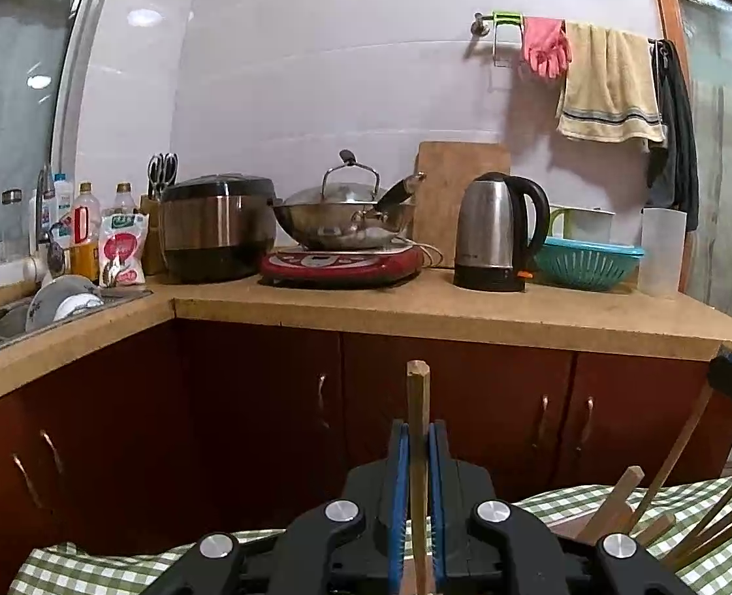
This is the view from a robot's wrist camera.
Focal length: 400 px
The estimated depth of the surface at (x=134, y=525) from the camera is 55.6 centimeters.
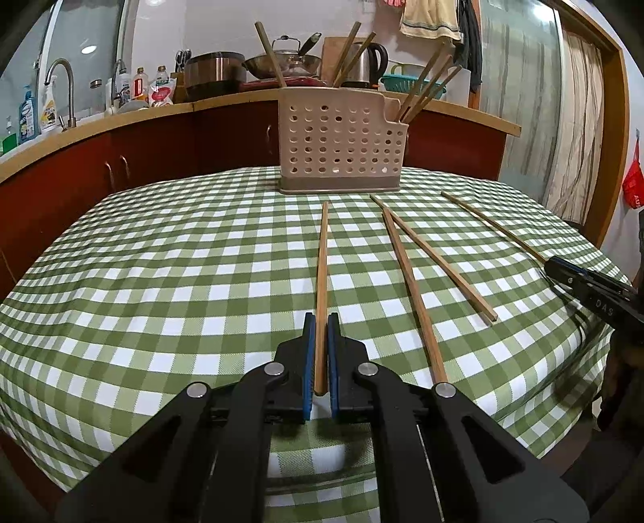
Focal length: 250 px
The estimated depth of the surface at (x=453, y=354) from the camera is 12.2 centimeters.
